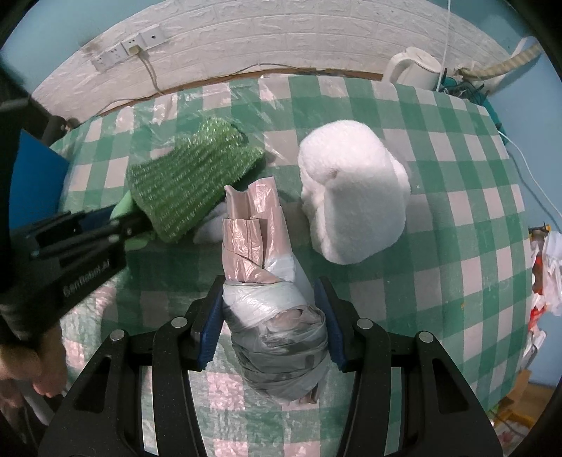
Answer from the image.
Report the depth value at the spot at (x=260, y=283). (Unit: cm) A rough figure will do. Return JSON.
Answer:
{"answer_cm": 9}
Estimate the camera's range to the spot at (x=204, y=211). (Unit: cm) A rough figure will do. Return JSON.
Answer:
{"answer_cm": 15}
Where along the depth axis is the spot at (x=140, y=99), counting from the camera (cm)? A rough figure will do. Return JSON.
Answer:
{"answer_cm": 68}
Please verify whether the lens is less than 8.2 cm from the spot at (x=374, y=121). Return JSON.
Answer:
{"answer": false}
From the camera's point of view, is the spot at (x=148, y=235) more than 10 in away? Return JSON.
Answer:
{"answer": false}
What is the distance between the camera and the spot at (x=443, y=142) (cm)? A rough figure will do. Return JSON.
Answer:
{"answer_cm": 17}
